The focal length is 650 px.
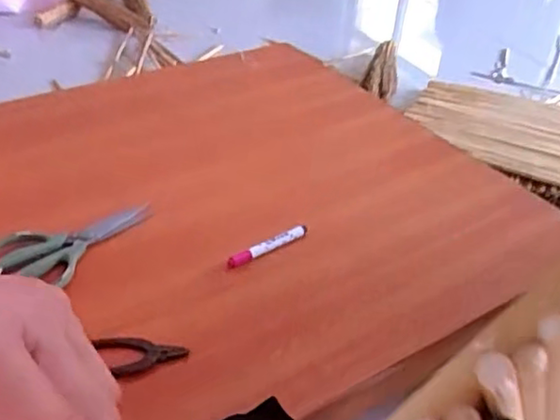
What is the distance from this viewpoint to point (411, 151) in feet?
2.94

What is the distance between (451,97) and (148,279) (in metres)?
1.04

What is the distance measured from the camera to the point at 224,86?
3.446ft

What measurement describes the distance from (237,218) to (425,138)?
1.088ft

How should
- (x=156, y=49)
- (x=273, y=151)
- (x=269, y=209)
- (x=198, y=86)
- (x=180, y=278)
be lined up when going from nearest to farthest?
(x=180, y=278)
(x=269, y=209)
(x=273, y=151)
(x=198, y=86)
(x=156, y=49)

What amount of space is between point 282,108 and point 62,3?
1224mm

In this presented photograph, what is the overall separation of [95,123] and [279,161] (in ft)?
0.94

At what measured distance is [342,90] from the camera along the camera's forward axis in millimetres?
1090

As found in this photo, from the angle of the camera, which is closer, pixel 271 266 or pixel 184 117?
pixel 271 266

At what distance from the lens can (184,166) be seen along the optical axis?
883mm

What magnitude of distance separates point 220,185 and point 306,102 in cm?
27.3

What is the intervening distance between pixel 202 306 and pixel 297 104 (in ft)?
1.56

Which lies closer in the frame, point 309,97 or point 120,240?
point 120,240

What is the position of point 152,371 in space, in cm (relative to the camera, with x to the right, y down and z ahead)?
(-11.8, 14.9, 58.7)

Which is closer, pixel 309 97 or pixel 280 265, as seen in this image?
pixel 280 265

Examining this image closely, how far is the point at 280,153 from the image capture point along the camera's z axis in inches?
35.60

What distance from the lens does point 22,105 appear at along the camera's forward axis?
3.207ft

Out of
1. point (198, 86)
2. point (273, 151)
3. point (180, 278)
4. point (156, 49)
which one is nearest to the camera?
point (180, 278)

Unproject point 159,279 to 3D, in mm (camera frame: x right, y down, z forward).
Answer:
(-131, 75, 695)

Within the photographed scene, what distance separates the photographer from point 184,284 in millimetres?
687

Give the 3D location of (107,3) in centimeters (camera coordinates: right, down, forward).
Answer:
(-51.5, -61.6, 195.6)

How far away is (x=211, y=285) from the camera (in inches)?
27.18

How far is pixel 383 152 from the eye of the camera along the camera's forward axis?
2.957ft
